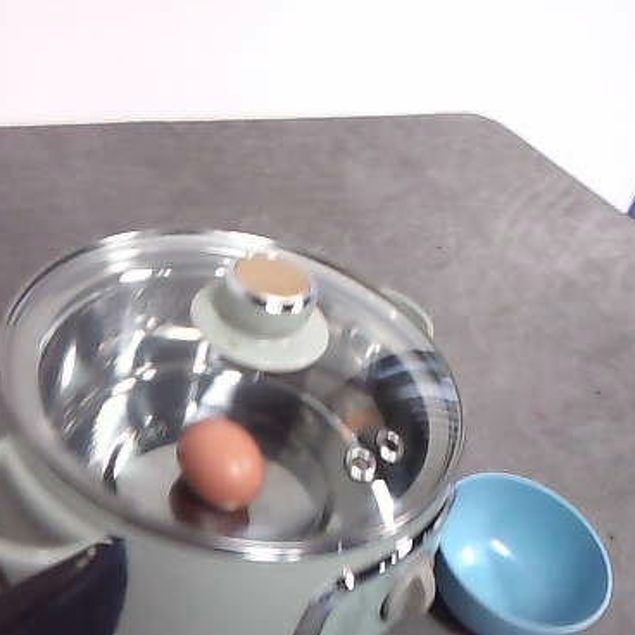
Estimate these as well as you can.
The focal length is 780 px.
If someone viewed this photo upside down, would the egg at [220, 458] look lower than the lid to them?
No.
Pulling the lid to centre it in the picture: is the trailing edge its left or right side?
Left.
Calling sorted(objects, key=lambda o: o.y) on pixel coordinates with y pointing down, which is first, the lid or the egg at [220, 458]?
The lid.
